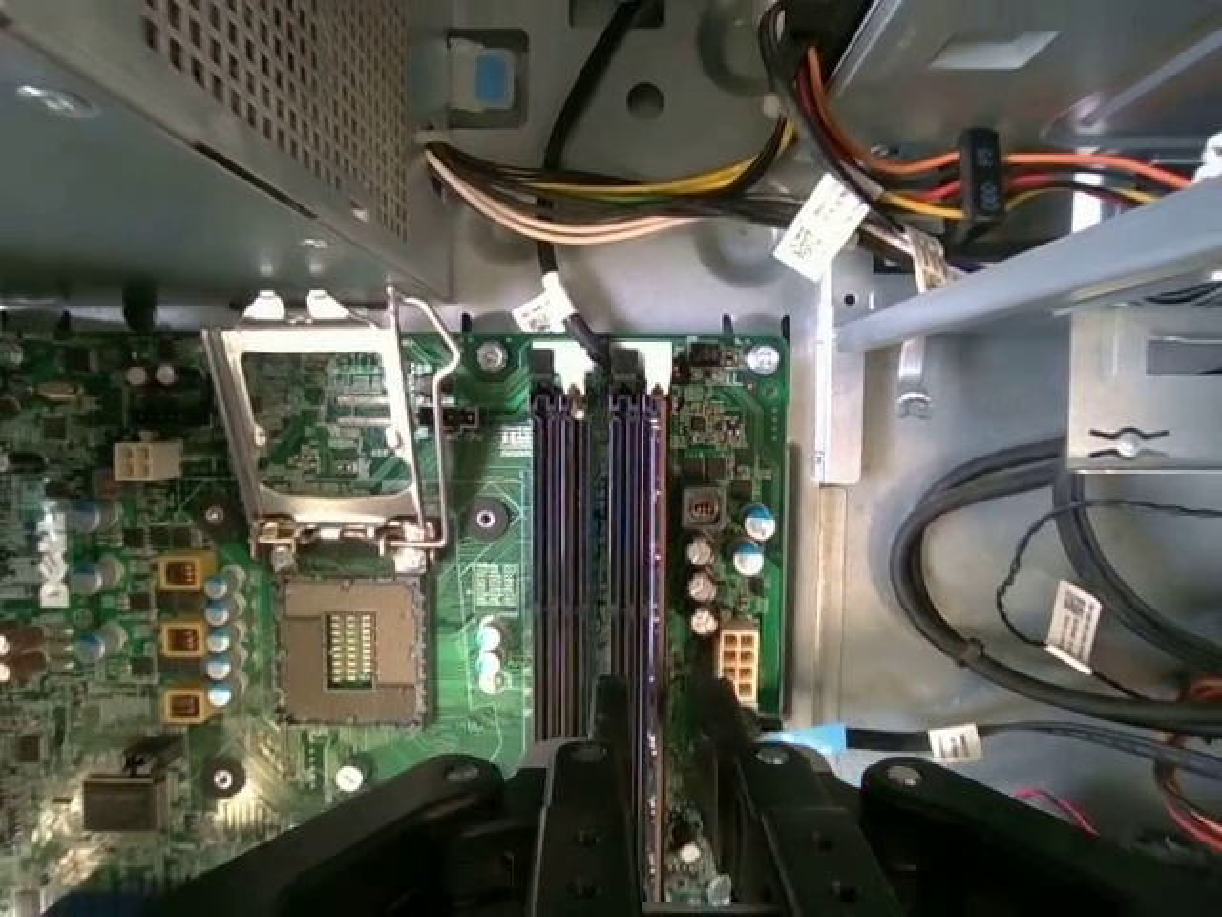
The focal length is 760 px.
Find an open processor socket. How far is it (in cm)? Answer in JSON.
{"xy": [346, 652], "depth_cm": 20.6}
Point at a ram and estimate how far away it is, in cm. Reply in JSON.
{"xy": [650, 554], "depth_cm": 19.4}
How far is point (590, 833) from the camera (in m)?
0.090
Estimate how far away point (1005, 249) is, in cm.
17.6
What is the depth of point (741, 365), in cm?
20.0
